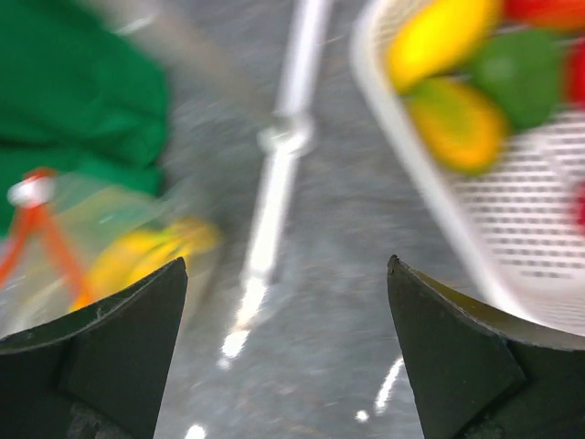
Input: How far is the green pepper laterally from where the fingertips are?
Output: 20.0 centimeters to the right.
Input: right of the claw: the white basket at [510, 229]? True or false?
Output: True.
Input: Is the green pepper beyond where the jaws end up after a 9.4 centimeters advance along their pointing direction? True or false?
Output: True.
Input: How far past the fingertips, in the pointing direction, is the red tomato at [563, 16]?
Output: Approximately 26.2 centimeters.
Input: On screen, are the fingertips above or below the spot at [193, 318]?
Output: Above.
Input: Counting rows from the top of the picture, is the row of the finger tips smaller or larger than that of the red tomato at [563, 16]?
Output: Larger.
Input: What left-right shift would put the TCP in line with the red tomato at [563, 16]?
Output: 24.7 centimeters to the right.
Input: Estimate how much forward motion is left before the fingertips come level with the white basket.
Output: Approximately 14.2 centimeters.
